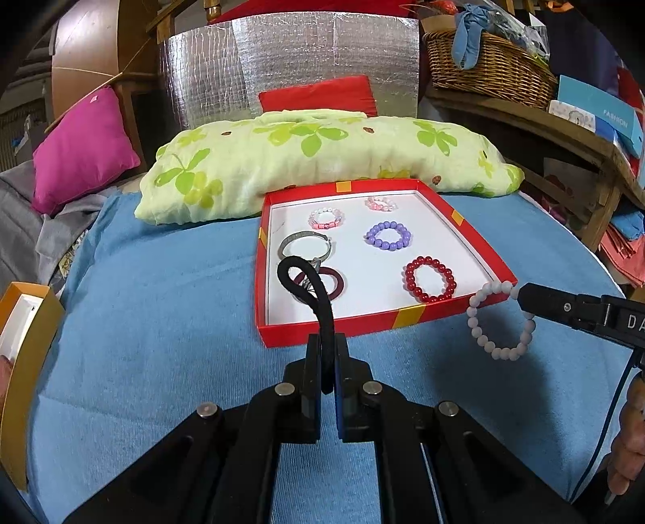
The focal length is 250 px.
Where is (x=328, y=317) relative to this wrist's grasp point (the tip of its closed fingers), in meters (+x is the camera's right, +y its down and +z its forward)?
(0.003, -0.016, -0.018)

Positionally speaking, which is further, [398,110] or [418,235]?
[398,110]

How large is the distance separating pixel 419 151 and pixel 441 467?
0.41m

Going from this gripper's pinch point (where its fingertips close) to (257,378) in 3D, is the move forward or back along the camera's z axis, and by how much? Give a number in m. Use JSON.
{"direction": "forward", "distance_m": 0.055}

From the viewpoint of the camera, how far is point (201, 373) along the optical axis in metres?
0.19

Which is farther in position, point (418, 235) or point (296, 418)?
point (418, 235)

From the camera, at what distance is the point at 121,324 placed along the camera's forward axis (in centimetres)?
22.8

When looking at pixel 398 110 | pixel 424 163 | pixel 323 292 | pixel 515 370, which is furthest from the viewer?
pixel 398 110

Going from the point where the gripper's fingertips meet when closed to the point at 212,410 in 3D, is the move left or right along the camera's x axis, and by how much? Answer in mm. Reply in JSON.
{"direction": "left", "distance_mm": 35}

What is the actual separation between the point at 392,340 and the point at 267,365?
108 millimetres

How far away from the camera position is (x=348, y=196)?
39.0cm

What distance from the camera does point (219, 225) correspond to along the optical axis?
375 mm

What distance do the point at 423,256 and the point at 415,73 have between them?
0.90m

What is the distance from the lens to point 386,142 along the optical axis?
1.109 ft

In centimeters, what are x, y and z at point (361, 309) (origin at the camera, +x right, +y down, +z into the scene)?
(3.7, 3.0, 22.8)

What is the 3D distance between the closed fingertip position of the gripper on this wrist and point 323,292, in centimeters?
2.9

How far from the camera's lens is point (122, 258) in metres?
0.34

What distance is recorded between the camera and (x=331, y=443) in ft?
0.47

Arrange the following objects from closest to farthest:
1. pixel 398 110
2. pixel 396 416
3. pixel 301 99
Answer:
pixel 396 416 < pixel 301 99 < pixel 398 110

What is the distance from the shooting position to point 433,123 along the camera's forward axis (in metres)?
0.40

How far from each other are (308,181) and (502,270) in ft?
0.99

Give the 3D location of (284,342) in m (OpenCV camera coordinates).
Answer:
(-0.031, 0.054, 0.200)

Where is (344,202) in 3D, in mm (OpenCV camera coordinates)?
(34, -116, 377)

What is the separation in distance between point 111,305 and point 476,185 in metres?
0.65

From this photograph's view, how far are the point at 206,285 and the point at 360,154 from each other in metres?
0.28

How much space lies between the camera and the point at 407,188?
39.8 cm
